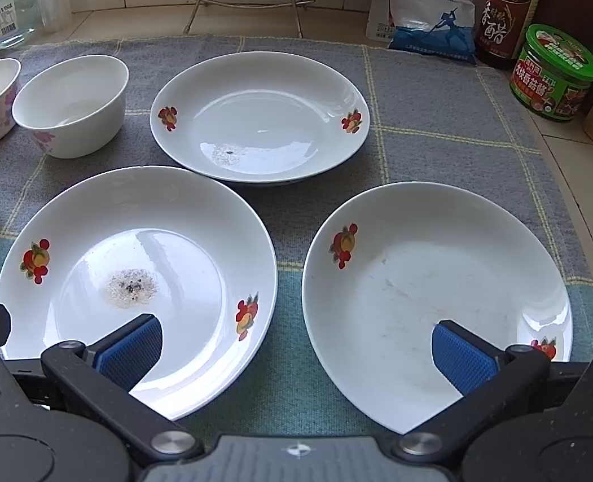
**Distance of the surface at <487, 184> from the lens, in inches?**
13.4 inches

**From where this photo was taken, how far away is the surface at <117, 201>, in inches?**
10.9 inches

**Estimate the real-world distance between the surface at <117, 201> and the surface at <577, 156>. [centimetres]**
45.4 centimetres

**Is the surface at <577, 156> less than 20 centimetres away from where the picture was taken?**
no

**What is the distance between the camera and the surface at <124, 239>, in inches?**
10.9 inches

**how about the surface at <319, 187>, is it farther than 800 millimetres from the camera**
no

